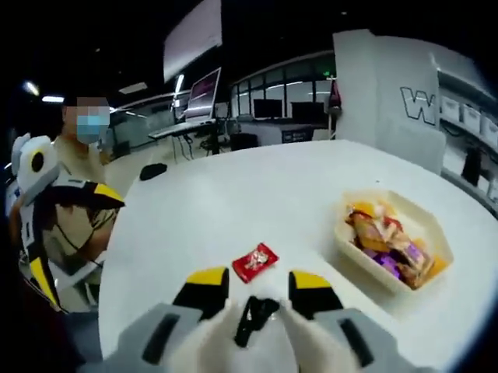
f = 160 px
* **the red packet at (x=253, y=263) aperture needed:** 2.3 centimetres
